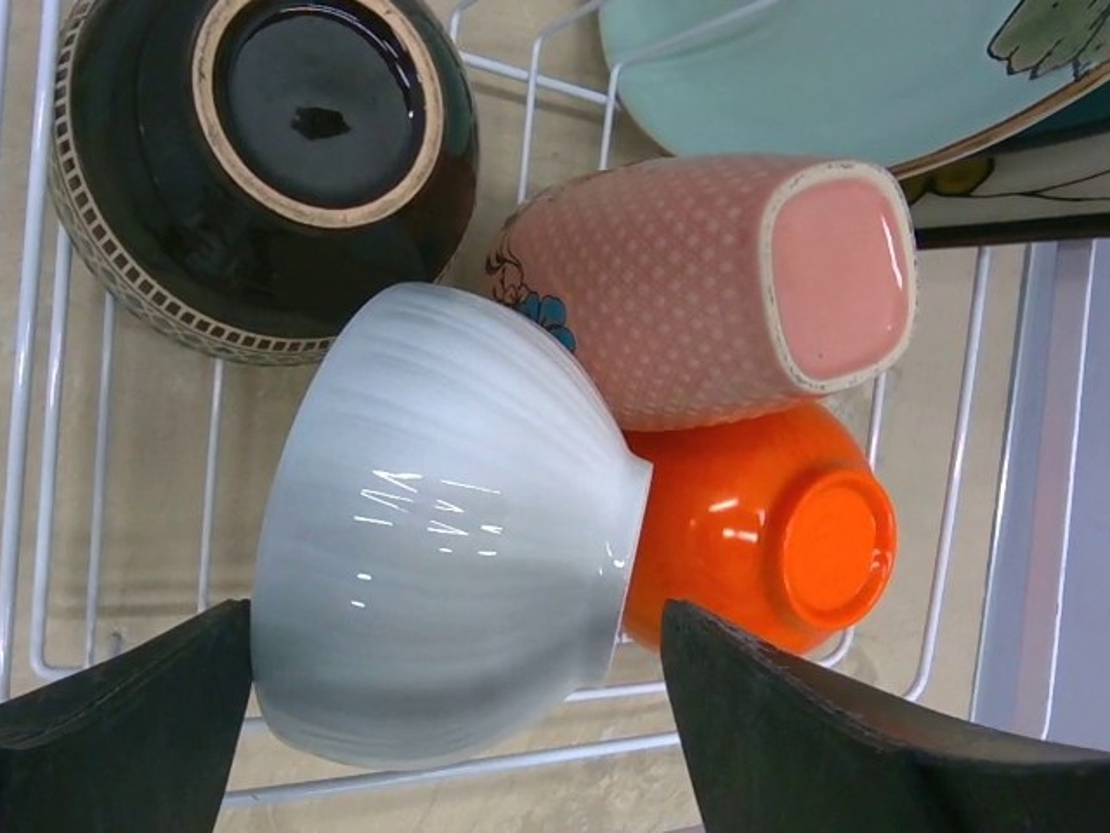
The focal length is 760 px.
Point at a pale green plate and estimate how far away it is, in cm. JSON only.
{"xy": [892, 82], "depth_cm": 19.3}
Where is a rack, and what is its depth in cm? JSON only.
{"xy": [524, 77], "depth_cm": 24.8}
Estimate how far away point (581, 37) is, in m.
0.28
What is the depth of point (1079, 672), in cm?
41.7
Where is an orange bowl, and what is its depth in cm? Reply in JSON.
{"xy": [770, 512], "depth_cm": 22.8}
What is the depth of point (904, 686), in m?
0.39
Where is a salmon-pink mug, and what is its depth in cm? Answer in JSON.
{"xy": [713, 269], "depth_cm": 16.0}
